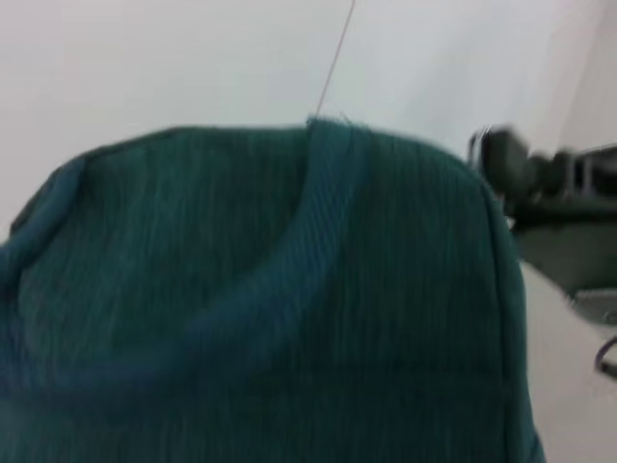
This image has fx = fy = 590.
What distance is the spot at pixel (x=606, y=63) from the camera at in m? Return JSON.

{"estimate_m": 1.448}

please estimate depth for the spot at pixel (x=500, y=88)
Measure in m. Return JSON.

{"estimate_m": 1.035}

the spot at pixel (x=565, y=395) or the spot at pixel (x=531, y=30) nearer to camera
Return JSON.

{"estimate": "spot at pixel (x=531, y=30)"}

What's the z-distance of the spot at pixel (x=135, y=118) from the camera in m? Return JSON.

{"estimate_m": 0.463}

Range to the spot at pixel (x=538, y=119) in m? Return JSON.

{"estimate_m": 1.262}

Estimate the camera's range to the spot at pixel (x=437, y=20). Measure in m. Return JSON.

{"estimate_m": 0.792}

